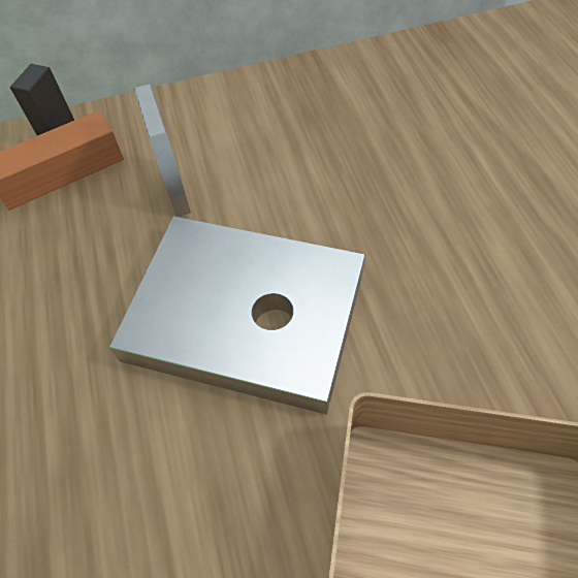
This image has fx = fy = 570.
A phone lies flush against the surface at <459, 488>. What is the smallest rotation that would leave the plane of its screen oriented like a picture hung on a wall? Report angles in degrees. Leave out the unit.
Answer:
90
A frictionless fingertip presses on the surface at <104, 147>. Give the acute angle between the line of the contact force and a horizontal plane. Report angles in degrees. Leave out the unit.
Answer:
0
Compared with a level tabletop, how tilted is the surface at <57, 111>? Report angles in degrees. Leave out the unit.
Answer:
90
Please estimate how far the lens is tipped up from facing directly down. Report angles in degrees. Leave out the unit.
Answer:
32
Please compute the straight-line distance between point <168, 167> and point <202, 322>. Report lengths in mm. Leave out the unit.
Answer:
114
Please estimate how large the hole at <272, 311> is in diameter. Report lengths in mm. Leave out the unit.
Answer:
27
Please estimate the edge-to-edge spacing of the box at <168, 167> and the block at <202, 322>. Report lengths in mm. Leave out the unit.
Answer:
16
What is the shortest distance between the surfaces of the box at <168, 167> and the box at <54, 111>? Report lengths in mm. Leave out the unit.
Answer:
88
